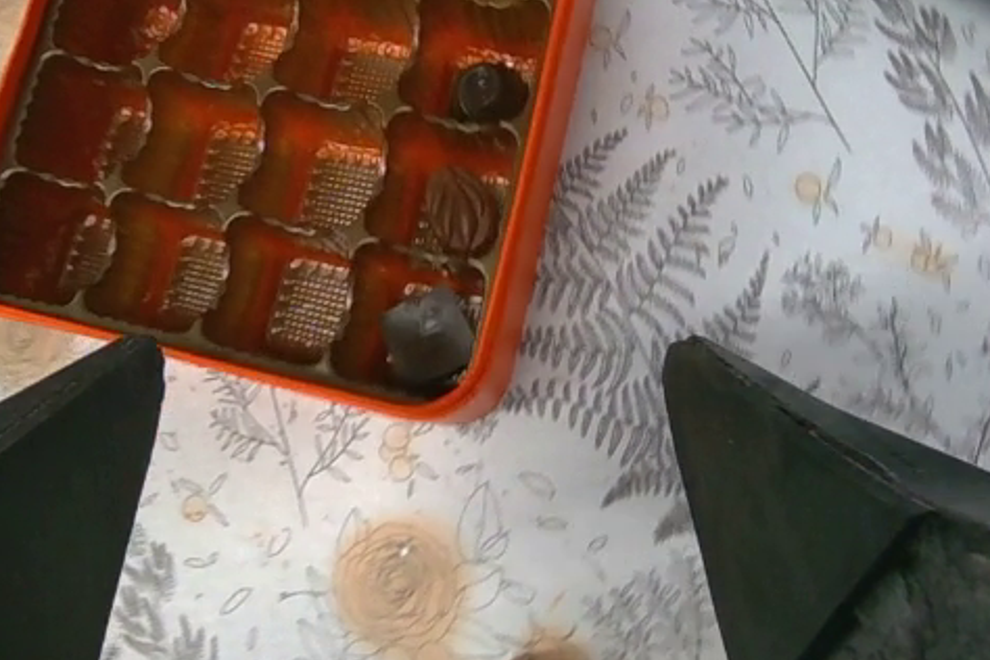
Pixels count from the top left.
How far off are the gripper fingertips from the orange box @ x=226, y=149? 19 cm
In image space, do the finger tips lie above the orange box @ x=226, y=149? no
